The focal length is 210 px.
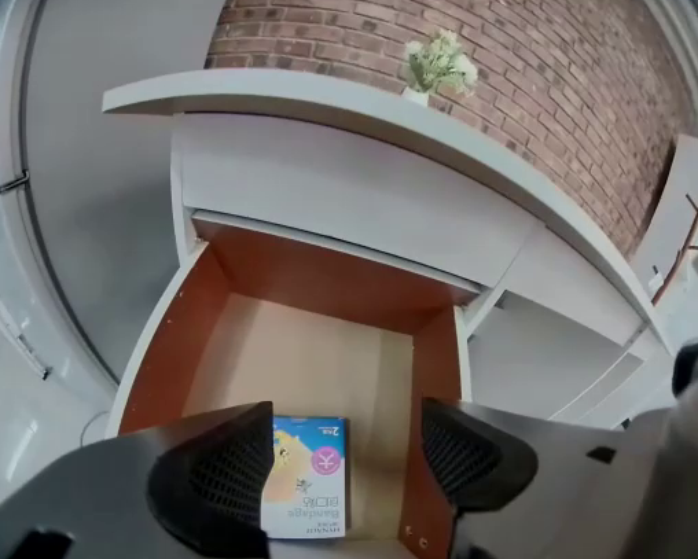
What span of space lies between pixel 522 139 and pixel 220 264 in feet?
2.972

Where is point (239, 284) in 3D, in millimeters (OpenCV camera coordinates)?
(-140, 5, 249)

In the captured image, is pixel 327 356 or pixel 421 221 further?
pixel 327 356

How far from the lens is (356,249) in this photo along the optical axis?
0.579ft

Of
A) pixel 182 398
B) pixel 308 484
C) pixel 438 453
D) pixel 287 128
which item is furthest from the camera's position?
pixel 182 398

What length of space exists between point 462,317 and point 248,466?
0.221 m

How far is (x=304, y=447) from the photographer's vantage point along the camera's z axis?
169mm

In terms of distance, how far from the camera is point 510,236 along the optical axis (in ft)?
0.484

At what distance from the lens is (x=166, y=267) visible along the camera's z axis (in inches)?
16.59

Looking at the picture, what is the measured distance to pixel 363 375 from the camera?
23.5 centimetres

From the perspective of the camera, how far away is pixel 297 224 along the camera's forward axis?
16.5 cm

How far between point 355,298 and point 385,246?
0.270 feet

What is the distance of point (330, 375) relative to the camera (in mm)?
229

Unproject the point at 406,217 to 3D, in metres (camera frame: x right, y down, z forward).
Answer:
(0.043, -0.048, 0.153)

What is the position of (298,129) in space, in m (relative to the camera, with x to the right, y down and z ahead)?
(-0.032, -0.096, 0.118)

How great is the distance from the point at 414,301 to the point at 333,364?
12.2cm

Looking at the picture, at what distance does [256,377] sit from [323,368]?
3.15 inches

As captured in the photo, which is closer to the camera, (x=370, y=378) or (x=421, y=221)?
(x=421, y=221)

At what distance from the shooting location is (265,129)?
11.9cm

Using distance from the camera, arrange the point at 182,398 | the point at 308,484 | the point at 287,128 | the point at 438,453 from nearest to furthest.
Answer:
the point at 438,453, the point at 287,128, the point at 308,484, the point at 182,398

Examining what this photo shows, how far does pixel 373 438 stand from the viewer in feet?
0.636

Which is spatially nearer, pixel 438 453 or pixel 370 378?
pixel 438 453

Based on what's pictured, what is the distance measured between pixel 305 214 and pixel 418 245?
94mm
